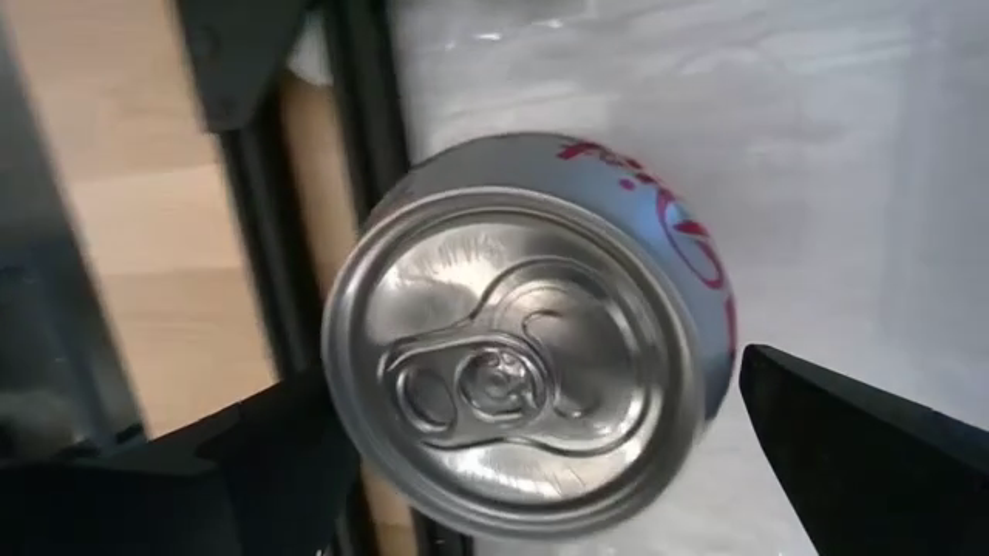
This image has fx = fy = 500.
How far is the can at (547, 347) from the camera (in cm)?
8.0
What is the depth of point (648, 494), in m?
0.083
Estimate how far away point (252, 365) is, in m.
0.240
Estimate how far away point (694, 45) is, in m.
0.155
